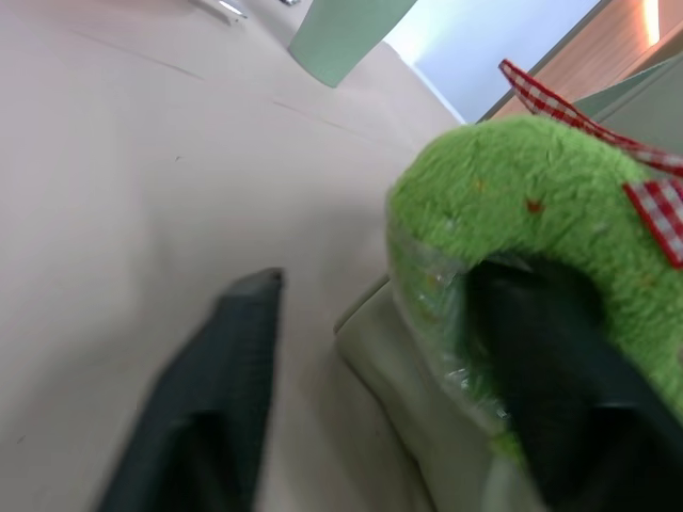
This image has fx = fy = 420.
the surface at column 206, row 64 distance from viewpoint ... 22.9 cm
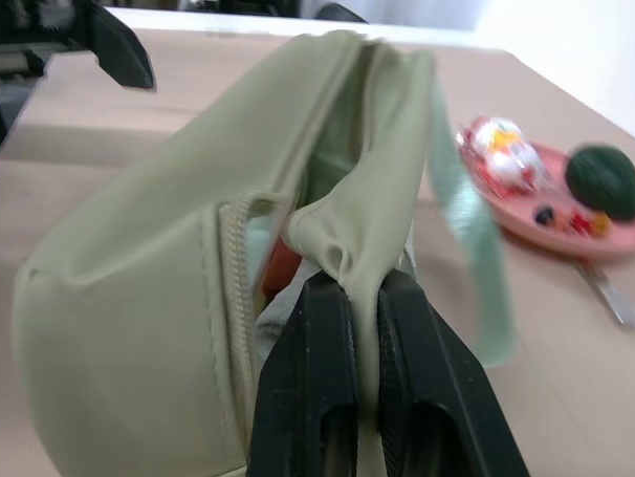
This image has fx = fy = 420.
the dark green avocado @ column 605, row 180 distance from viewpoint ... 39.9 cm
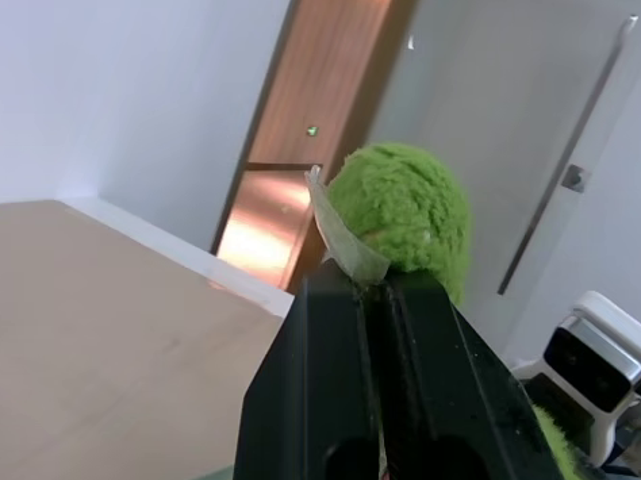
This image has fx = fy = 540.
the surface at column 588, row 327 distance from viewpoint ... 26.3 cm
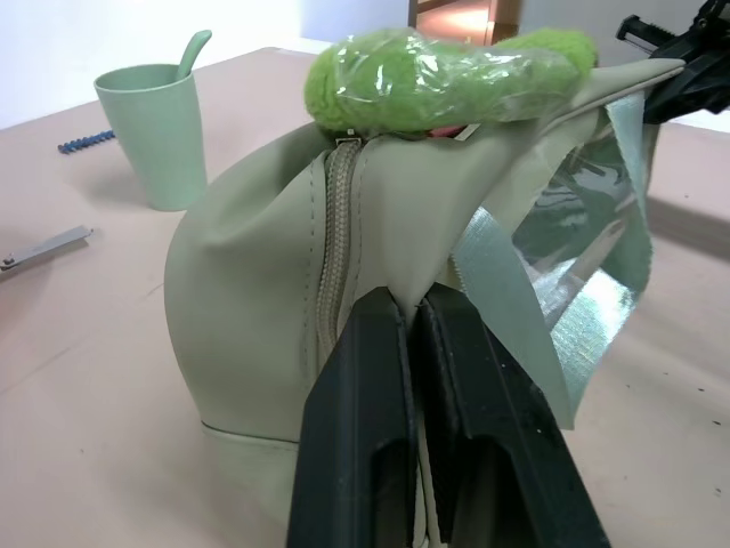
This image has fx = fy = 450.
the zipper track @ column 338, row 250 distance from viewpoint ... 11.1 cm
